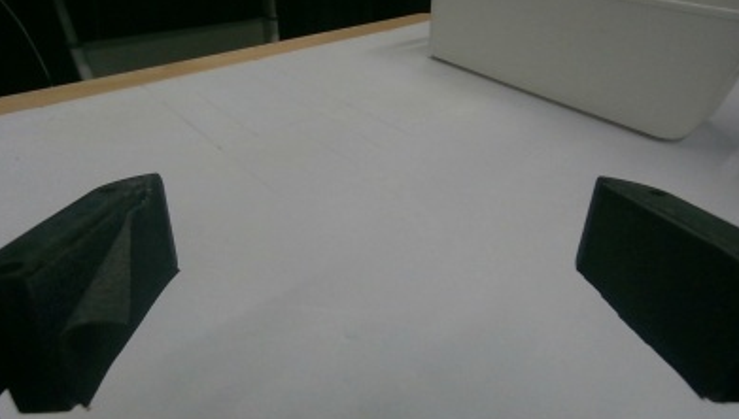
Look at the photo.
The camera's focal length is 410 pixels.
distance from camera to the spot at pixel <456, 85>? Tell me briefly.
It's about 0.408 meters away.
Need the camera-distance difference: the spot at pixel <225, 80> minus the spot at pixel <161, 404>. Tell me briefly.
The spot at pixel <225, 80> is farther by 0.249 meters.
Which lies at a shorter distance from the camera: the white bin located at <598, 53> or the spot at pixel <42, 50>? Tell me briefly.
Looks like the white bin located at <598, 53>.
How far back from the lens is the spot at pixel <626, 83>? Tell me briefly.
0.325 meters from the camera.
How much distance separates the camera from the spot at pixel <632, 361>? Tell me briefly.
About 0.172 meters.
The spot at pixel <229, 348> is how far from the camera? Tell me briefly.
Estimated at 0.166 meters.
